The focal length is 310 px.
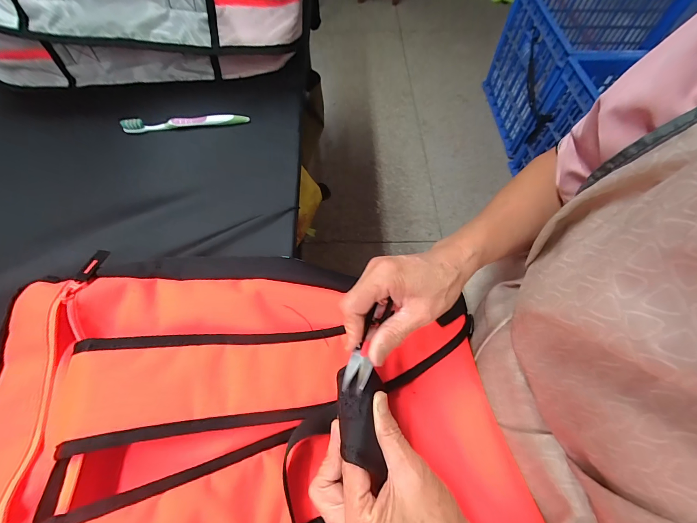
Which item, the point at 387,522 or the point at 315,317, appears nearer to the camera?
the point at 387,522

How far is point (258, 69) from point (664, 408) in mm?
633

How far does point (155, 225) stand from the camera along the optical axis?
0.399 meters

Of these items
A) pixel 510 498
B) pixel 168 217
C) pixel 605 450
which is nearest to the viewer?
pixel 605 450

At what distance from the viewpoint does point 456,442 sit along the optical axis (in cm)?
29.2

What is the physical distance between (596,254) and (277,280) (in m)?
0.277

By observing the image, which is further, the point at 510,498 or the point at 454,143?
the point at 454,143

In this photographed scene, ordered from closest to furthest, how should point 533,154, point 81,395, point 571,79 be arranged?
point 81,395, point 571,79, point 533,154

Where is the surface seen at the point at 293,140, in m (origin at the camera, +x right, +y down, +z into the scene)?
(-0.085, -0.186, 0.478)

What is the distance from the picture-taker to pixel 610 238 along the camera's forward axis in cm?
17.2

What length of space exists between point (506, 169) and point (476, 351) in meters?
1.482

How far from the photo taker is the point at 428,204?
55.68 inches

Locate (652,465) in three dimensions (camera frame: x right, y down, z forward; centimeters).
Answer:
(15.3, 10.3, 15.6)

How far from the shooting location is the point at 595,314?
16.6 cm

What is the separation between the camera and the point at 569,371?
0.210m

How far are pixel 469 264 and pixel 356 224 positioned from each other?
1051 mm

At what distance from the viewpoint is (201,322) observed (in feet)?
0.983

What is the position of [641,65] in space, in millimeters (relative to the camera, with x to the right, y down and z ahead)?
(199, -133, 211)

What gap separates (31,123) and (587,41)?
7.525 feet

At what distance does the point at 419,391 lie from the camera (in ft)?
1.075

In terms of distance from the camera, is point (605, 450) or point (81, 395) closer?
point (605, 450)

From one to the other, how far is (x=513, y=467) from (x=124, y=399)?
0.337 metres

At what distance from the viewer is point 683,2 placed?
5.259 feet
